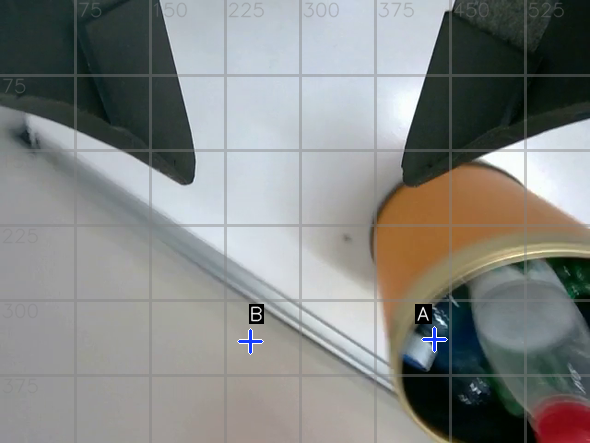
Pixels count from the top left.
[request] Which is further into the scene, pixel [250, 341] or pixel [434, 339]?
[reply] Pixel [250, 341] is the more distant one.
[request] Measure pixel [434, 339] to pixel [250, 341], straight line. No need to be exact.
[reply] 284 mm
